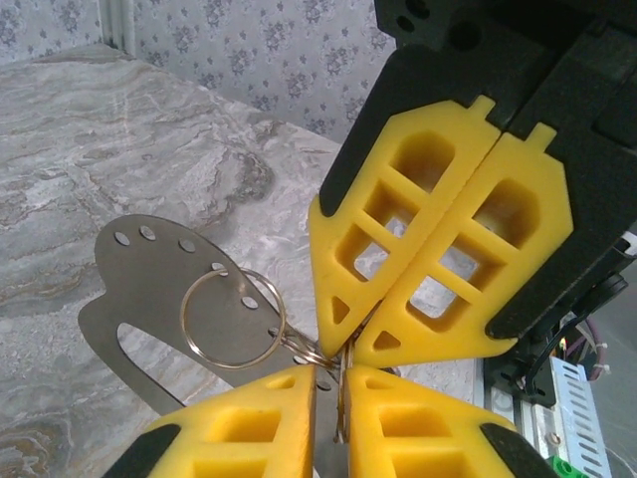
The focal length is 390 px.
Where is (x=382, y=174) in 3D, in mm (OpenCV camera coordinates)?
(12, -13, 80)

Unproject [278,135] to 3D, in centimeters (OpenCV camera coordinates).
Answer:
(-7.1, -16.2, 61.1)

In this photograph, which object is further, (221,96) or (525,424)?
(221,96)

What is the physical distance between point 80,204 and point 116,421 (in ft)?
0.77

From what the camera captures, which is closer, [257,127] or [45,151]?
[45,151]

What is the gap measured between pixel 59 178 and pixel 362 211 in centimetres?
44.9

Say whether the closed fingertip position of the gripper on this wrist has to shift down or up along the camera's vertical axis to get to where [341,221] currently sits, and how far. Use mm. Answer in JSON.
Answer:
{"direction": "up", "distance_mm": 39}

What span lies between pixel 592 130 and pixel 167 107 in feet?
2.03

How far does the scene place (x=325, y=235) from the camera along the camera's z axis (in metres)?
0.09

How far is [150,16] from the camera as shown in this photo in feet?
2.34

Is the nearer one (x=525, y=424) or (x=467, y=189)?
(x=467, y=189)

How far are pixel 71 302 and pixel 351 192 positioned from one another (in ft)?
1.07

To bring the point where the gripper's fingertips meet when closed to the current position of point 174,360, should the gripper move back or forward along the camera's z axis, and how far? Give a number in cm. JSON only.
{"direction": "forward", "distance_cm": 21.5}

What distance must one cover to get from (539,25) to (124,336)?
333 mm

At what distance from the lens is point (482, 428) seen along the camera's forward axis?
6.2 cm

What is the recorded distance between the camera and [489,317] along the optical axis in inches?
3.00

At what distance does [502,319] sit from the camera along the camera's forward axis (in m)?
0.07

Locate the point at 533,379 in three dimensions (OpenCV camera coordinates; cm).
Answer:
(20.7, 13.8, 38.0)

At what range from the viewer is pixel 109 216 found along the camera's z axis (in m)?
0.40

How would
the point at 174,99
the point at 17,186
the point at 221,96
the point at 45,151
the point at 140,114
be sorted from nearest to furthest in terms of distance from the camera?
the point at 17,186 → the point at 45,151 → the point at 140,114 → the point at 174,99 → the point at 221,96

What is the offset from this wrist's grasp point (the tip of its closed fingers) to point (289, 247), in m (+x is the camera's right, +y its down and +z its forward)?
(-0.040, -0.026, 0.345)

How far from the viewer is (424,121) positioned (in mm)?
75

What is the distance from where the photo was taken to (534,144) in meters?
0.07

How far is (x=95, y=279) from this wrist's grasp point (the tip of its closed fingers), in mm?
320

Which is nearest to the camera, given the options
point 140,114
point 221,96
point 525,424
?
point 525,424

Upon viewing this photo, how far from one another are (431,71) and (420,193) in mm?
23

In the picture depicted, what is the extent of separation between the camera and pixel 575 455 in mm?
343
